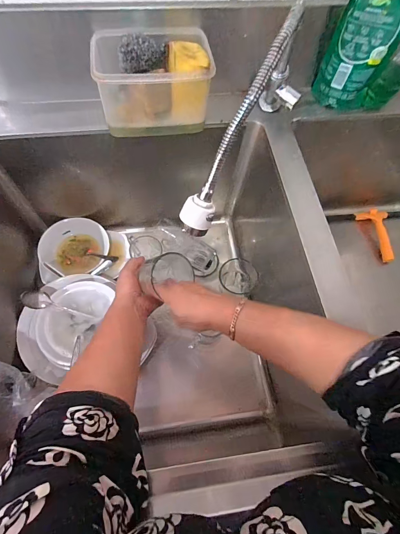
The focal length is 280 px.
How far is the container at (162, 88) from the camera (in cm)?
43.9
